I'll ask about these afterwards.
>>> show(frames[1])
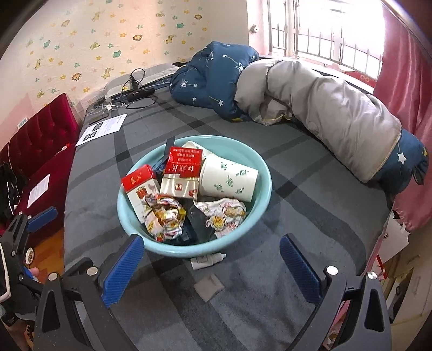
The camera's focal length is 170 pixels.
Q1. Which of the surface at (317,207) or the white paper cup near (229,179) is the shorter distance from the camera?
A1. the white paper cup near (229,179)

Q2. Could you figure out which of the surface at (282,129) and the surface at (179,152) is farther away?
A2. the surface at (282,129)

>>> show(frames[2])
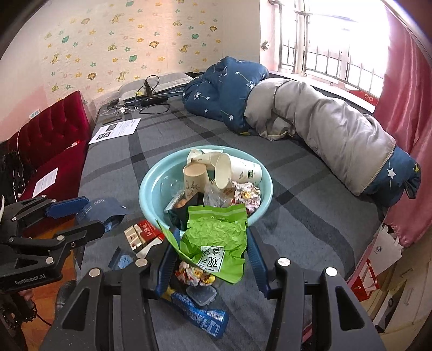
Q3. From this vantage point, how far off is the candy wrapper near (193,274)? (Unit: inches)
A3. 9.2 inches

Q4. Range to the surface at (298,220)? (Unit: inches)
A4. 14.8 inches

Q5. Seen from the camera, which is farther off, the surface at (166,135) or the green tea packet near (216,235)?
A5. the surface at (166,135)

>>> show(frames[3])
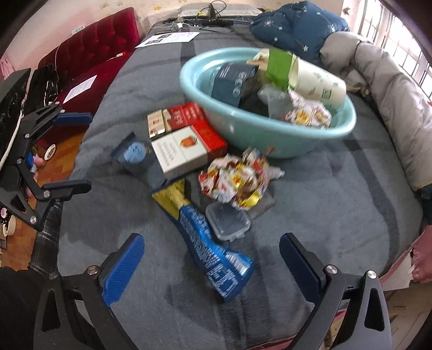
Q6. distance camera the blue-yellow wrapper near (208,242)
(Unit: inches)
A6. 5.7 inches

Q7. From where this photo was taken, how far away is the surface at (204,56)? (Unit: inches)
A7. 8.7 inches

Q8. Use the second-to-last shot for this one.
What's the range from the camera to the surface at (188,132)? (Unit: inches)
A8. 29.4 inches

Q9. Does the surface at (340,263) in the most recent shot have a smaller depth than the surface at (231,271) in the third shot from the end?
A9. yes

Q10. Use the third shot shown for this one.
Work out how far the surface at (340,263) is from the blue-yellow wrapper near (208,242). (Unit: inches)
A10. 7.2 inches

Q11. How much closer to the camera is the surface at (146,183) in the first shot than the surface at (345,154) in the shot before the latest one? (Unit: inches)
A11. 7.2 inches

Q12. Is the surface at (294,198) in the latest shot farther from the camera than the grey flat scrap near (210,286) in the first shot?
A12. no

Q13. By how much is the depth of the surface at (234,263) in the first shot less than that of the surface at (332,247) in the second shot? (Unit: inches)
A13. 2.3 inches

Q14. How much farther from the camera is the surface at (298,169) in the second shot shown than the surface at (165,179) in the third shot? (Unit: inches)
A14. 13.8 inches

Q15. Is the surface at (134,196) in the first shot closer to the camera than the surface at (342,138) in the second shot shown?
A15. yes

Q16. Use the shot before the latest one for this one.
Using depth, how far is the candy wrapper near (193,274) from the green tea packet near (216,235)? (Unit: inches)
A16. 6.3 inches

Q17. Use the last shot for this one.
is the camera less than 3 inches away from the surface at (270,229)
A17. no

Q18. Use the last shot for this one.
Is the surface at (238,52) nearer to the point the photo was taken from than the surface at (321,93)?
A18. no

